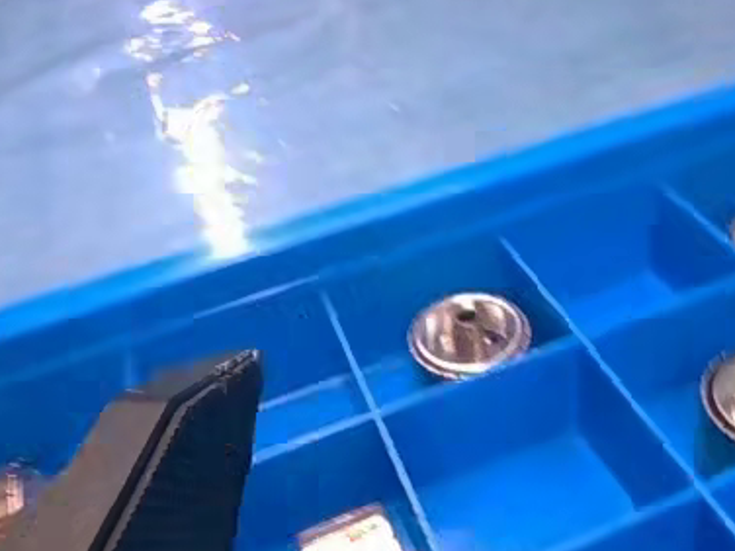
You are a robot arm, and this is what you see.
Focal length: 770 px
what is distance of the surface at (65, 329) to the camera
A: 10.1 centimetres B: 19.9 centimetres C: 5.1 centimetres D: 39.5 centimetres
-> B: 19.9 centimetres
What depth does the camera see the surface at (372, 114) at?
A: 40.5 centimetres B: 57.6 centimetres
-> A: 40.5 centimetres
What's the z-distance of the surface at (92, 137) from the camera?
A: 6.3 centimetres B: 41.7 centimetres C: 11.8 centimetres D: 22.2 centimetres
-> B: 41.7 centimetres
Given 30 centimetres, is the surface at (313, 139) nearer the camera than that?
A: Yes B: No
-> B: No
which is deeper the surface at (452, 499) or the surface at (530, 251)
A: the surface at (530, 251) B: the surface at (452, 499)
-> A: the surface at (530, 251)
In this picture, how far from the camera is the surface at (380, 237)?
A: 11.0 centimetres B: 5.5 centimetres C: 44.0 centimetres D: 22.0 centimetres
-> D: 22.0 centimetres
